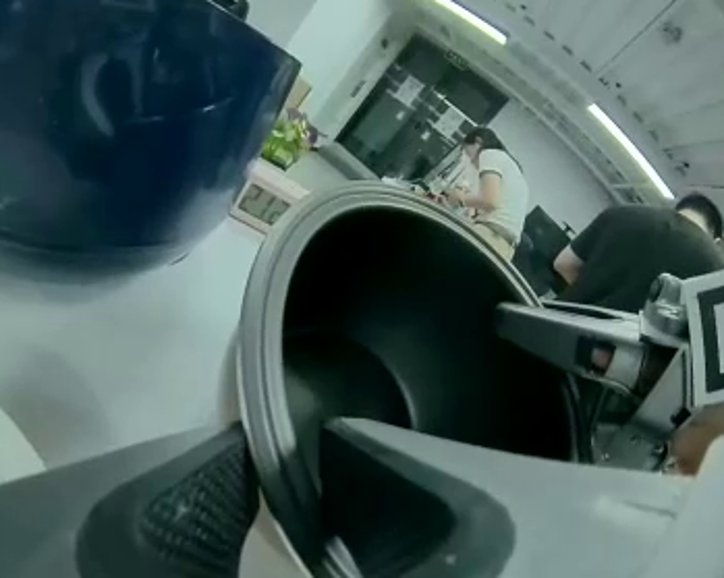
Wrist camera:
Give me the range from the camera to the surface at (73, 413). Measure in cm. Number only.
12.7
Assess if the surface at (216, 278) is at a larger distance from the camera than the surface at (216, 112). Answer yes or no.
Yes.
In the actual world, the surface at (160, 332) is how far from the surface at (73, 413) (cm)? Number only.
9.2
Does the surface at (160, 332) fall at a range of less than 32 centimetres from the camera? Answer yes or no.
Yes.
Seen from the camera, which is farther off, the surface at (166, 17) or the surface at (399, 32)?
surface at (399, 32)
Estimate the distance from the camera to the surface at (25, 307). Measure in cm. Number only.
13.3
